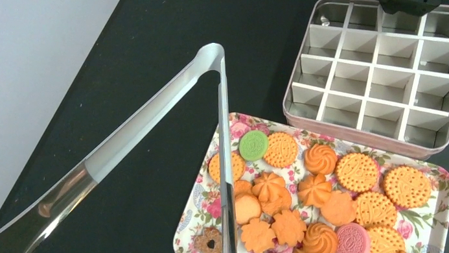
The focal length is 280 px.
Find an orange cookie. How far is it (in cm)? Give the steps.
Position in the image: (407, 187)
Edges: (398, 205), (416, 169)
Size in the image = √((416 − 398)² + (205 − 169)²) = 40 px
Actual size ≈ 4.9 cm
Depth = focal length × actual size ÷ size in the image = 280 × 4.9 ÷ 40 = 34.3 cm
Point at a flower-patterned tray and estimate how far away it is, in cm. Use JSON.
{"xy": [422, 222], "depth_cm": 31.6}
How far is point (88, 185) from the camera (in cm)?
14.1
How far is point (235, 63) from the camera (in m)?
0.456
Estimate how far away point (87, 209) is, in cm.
44.9
